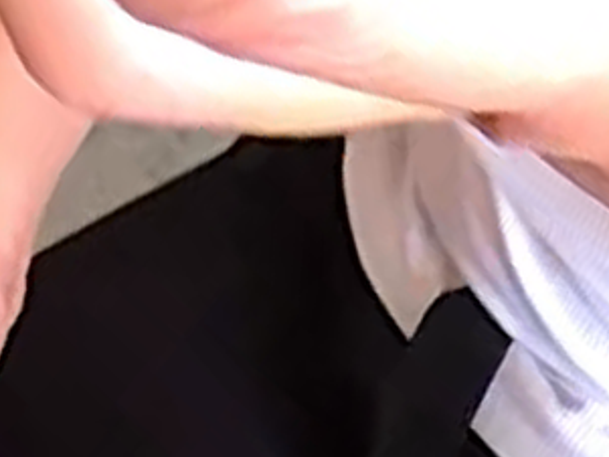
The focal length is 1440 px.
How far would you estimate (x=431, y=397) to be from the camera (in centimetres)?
45.8

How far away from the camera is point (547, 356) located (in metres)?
0.433

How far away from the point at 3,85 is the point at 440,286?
16.2cm

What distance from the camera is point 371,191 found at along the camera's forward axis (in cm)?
50.0

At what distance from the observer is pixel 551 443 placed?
1.454 feet

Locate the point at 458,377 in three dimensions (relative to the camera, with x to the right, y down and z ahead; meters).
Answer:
(0.048, 0.047, 0.456)

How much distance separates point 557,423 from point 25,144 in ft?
0.586

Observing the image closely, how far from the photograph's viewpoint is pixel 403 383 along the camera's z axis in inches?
18.24

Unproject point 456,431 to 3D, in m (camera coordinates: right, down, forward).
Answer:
(0.047, 0.064, 0.456)

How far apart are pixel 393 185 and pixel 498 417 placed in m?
0.088

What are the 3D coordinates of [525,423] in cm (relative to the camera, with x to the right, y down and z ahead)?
(6.7, 6.0, 44.8)

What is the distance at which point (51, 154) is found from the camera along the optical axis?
0.406 m

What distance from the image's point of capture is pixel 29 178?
1.309 ft

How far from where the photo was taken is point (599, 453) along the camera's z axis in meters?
0.436

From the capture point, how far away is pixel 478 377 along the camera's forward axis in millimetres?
454
